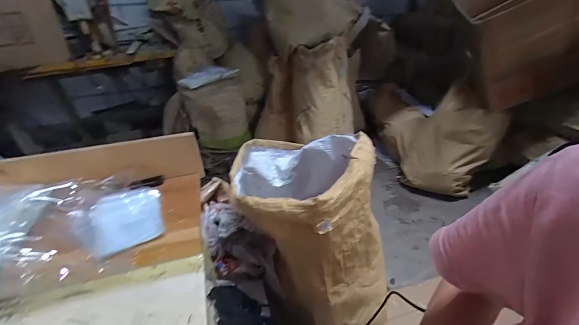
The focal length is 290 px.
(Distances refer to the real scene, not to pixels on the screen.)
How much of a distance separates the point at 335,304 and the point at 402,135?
145.6cm

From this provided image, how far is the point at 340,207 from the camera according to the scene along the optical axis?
0.491 metres

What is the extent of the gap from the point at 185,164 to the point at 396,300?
93.5 centimetres

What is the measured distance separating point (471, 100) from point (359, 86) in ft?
2.482

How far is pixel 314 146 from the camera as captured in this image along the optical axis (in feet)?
2.418

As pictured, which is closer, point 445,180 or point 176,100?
point 445,180

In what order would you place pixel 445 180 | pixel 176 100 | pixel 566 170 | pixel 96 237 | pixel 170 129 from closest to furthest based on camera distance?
pixel 566 170 < pixel 96 237 < pixel 445 180 < pixel 176 100 < pixel 170 129

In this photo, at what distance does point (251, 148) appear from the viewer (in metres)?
0.753

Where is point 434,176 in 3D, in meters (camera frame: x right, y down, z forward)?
(0.747, 0.073, 1.518)

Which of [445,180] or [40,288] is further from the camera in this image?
[445,180]

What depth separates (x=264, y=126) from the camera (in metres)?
2.032

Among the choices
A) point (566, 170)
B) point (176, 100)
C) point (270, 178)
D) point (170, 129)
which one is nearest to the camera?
point (566, 170)

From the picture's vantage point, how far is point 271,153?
796mm

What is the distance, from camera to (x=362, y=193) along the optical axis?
0.533 m

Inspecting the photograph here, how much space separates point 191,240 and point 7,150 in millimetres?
2357

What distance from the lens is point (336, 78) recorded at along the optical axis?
1370 millimetres

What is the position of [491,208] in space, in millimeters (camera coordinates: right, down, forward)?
(170, 38, 248)

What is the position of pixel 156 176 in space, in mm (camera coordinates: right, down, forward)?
(-247, 26, 545)

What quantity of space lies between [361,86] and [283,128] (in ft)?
1.953

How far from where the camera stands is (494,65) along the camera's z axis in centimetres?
106.9

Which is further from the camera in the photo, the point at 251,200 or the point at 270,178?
the point at 270,178

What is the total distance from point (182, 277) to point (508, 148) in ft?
5.274

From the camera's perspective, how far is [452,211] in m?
1.474
